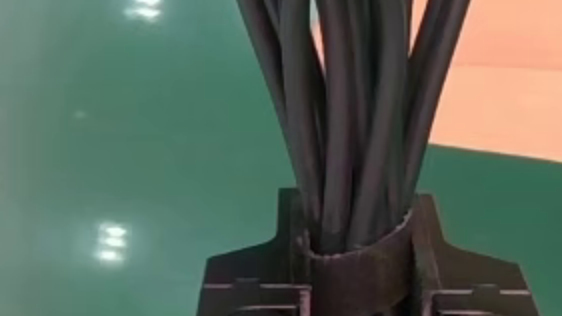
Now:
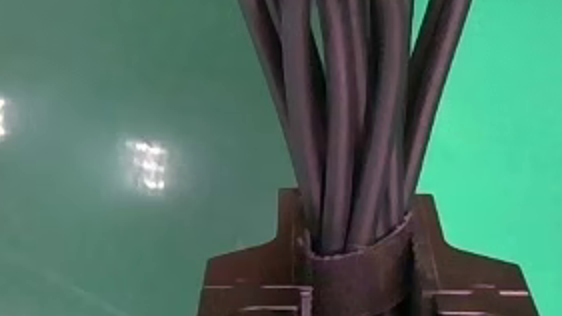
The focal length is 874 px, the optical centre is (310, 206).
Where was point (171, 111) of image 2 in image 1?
out of view
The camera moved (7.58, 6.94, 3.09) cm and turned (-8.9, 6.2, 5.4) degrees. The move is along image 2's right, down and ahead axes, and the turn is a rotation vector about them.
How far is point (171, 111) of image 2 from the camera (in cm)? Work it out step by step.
In image 1: out of view, so can't triangulate
Estimated depth: about 51.2 cm
